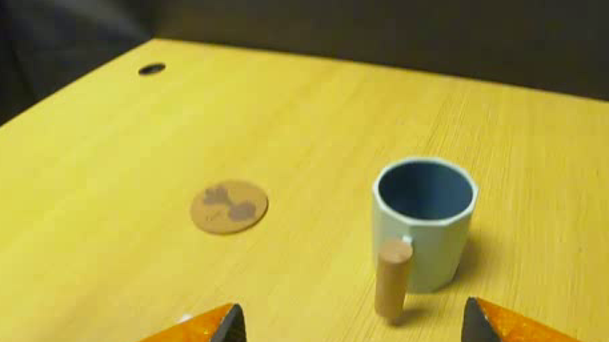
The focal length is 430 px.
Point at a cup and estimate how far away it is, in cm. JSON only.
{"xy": [421, 189], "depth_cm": 35.1}
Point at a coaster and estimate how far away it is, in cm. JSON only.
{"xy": [225, 209], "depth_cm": 42.0}
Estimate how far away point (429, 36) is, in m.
0.65
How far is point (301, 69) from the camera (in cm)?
73.2
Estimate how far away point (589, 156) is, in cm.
47.7
